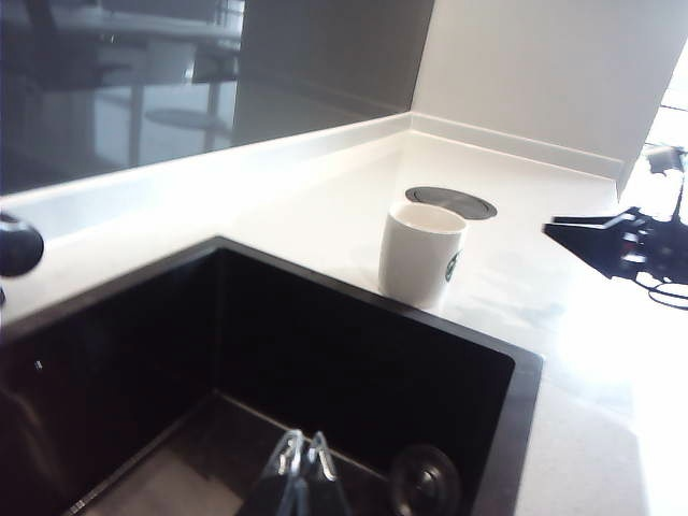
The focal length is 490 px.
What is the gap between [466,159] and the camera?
123.0cm

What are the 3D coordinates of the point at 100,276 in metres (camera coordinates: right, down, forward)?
(-0.247, 0.017, 0.480)

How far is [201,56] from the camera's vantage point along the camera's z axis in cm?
65.1

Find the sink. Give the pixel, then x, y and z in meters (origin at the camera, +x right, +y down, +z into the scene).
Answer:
(516,371), at (0.147, 0.101, 0.442)

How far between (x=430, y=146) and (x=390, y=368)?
0.90m

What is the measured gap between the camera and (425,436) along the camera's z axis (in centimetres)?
51.7

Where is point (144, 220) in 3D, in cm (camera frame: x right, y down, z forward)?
(-26.0, -4.8, 61.0)

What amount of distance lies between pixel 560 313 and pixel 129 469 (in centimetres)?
50.4

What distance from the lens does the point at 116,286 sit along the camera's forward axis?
463 millimetres

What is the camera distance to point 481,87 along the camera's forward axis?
1326mm

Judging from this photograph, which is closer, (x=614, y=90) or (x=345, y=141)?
(x=345, y=141)

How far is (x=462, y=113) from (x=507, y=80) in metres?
0.14

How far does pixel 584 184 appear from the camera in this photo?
117.7 cm

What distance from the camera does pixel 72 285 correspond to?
0.46 metres

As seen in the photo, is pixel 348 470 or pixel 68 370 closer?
pixel 68 370

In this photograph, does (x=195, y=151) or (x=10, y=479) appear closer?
(x=10, y=479)

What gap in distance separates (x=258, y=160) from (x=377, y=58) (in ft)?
1.58

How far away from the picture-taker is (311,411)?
1.890 feet
